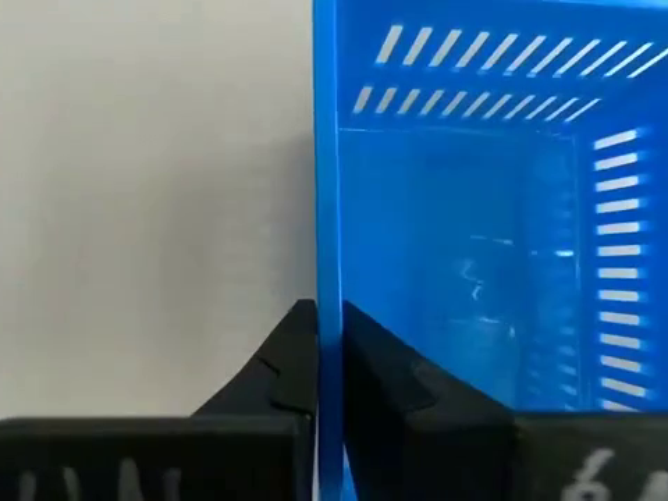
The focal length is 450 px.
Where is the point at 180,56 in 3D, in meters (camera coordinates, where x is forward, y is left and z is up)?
(0.133, 0.047, 0.059)

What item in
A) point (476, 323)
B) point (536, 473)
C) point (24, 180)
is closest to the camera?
point (536, 473)

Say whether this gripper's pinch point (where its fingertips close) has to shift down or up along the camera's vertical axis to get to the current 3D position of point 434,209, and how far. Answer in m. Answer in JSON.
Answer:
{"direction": "up", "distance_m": 0.032}

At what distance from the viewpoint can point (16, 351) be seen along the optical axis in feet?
0.40

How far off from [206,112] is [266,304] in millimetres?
61

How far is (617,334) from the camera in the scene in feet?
0.54

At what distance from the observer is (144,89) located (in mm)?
131

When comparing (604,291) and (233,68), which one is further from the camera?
(604,291)

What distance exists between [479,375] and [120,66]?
0.15 m

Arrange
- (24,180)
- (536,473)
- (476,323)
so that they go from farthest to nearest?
(476,323), (24,180), (536,473)

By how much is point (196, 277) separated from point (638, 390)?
14.8 centimetres

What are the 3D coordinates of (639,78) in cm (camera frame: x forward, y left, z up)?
(14.5, -9.1, 5.2)

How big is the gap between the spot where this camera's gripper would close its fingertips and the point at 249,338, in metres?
0.04

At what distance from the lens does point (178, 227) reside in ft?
0.43

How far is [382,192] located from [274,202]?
0.04m

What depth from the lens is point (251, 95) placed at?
0.448 ft

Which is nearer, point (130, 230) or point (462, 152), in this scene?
point (130, 230)

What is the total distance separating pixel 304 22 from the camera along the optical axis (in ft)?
0.46

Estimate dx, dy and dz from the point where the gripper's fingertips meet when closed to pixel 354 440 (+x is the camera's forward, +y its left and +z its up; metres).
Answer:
(-0.027, -0.004, -0.016)

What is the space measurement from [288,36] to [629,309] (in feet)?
0.47

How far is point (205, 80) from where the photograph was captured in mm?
134

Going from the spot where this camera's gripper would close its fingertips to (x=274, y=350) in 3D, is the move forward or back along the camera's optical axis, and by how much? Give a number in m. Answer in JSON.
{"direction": "back", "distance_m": 0.032}

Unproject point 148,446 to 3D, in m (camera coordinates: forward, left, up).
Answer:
(0.033, 0.014, -0.015)

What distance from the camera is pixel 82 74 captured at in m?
0.13

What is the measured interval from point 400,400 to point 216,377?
0.271 feet

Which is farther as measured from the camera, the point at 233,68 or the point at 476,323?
the point at 476,323

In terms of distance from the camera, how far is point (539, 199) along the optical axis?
0.17 metres
